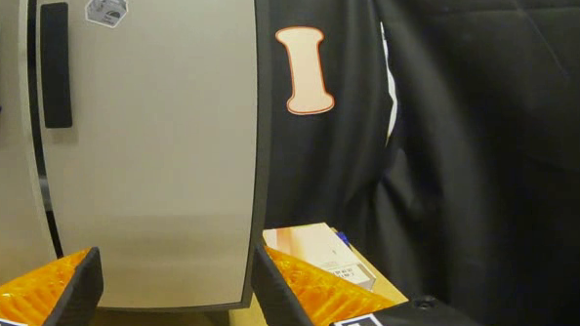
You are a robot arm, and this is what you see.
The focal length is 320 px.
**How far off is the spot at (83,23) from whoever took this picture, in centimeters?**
21.6cm.

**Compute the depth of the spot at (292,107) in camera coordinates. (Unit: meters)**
0.940m.

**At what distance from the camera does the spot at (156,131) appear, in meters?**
0.293m.

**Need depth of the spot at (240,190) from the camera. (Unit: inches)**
14.7in.

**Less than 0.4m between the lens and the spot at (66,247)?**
Yes.

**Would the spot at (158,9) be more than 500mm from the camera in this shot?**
No.

